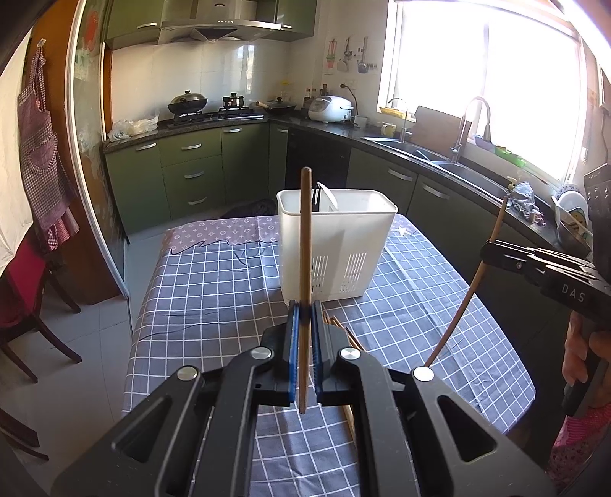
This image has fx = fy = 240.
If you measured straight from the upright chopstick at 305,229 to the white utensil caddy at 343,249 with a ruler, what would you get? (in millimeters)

~173 mm

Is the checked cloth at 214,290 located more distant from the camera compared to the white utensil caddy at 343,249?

yes

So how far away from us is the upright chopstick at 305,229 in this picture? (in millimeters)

~122 mm

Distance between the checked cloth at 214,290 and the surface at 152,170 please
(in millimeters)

~1462 mm

